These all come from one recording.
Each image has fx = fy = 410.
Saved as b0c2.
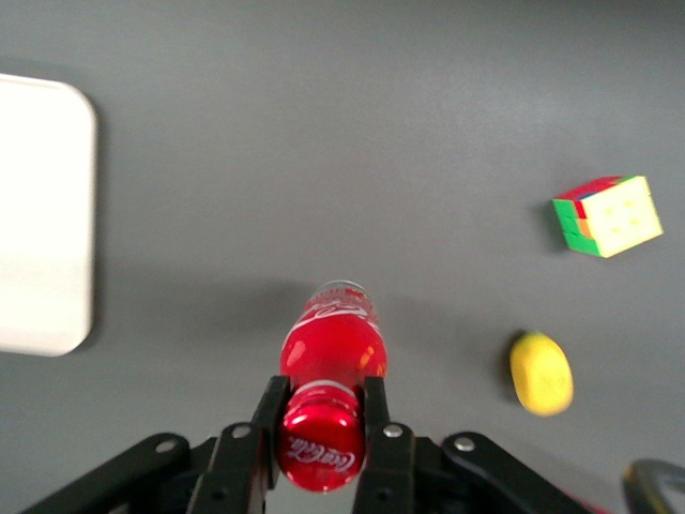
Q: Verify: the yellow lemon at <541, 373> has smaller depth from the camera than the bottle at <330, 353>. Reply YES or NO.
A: NO.
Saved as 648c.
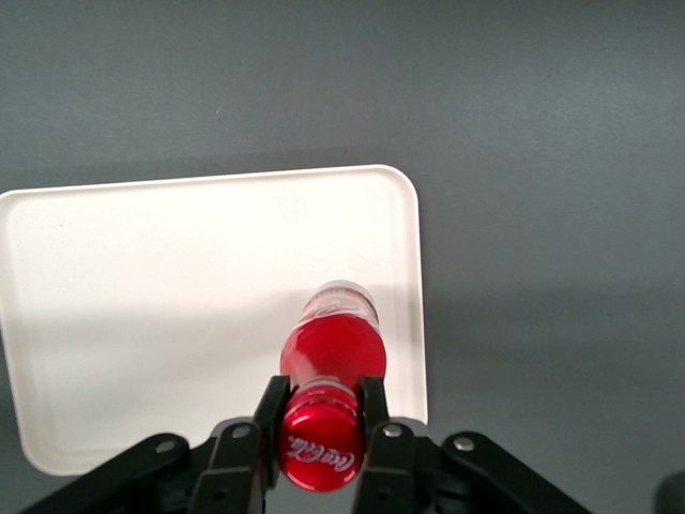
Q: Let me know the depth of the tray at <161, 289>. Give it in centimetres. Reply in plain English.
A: The distance between the lens and the tray at <161, 289> is 37.5 cm.
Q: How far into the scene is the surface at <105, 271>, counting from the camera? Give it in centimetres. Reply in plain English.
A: The surface at <105, 271> has a depth from the camera of 37.2 cm.
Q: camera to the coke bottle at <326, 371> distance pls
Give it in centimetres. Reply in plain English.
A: The z-distance from the camera to the coke bottle at <326, 371> is 15.8 cm.
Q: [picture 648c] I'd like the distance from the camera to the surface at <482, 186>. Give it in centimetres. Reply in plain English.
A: From the lens, the surface at <482, 186> is about 37.2 cm away.
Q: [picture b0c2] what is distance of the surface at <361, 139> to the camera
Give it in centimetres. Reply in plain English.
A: Seen from the camera, the surface at <361, 139> lies at a depth of 39.0 cm.
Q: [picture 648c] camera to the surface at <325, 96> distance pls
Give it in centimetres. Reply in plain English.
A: The camera sees the surface at <325, 96> at a depth of 36.0 cm.
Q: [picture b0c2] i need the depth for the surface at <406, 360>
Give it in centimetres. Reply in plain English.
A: By my estimate, the surface at <406, 360> is 42.4 cm from the camera.
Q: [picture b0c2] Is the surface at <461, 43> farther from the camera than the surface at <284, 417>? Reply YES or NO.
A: YES.
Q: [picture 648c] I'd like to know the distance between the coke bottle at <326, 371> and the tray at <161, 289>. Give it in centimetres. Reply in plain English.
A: The vector from the coke bottle at <326, 371> to the tray at <161, 289> has a length of 27.1 cm.
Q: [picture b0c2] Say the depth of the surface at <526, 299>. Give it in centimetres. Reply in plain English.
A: The picture puts the surface at <526, 299> at a depth of 41.7 cm.
